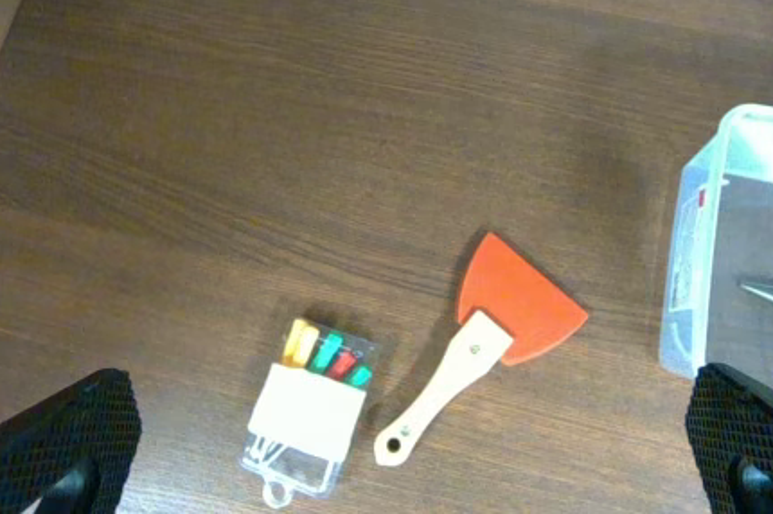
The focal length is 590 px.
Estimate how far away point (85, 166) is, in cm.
49.8
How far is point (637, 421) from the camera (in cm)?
42.0
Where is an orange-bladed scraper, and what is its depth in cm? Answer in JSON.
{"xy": [520, 317], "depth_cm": 43.6}
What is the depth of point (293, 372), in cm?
41.7
